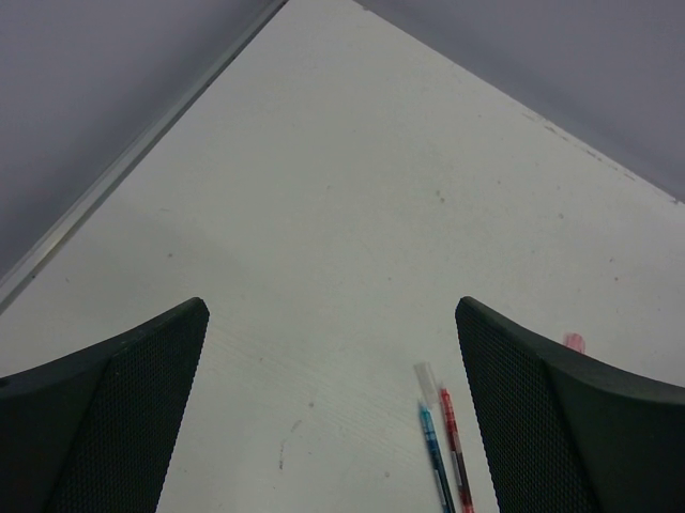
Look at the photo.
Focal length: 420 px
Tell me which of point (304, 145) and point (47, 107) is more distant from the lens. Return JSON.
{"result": "point (304, 145)"}
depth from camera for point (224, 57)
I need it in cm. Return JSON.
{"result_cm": 50.7}
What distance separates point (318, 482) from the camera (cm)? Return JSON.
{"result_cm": 35.6}
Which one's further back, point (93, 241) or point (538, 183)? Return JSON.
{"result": "point (538, 183)"}
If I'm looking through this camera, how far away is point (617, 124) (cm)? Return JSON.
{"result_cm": 63.5}
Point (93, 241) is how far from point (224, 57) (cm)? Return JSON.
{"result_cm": 27.6}
